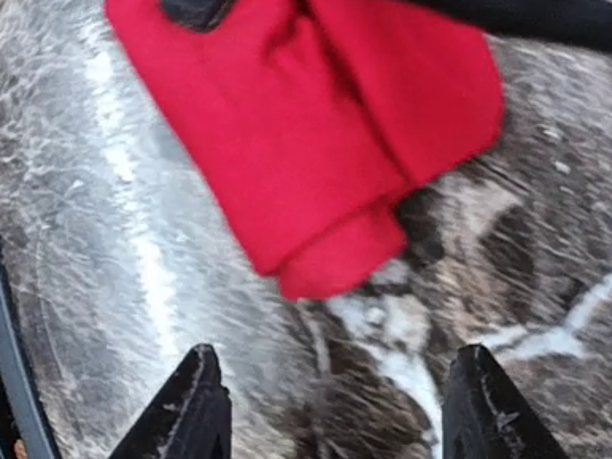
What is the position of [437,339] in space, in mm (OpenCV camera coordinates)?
(32, 27, 128)

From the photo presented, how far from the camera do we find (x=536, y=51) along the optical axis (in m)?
0.132

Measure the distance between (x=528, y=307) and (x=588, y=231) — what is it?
0.026m

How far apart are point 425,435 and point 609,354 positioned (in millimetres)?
53

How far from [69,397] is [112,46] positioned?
94 mm

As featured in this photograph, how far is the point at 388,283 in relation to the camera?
12.9 centimetres

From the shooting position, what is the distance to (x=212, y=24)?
0.380 feet

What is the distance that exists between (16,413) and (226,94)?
0.103 metres

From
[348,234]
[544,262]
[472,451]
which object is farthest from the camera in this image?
[544,262]

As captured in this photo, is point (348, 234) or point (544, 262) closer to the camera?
point (348, 234)

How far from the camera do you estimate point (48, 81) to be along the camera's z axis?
0.447 feet

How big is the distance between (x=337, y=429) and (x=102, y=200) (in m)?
0.082

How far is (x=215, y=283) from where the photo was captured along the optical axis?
131 millimetres

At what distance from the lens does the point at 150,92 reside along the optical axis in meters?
0.122

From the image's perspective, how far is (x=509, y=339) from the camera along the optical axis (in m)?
0.127

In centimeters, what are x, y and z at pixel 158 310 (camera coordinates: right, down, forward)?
(-3.6, 2.0, 13.1)

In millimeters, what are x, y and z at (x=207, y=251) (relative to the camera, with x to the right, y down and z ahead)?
(-24, 6, 131)

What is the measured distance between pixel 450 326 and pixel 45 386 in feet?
0.347

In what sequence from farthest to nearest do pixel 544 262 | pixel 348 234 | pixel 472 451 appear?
pixel 544 262
pixel 348 234
pixel 472 451

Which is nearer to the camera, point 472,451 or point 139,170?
point 472,451

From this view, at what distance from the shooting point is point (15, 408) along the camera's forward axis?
0.426ft

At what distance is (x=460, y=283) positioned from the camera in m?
0.129
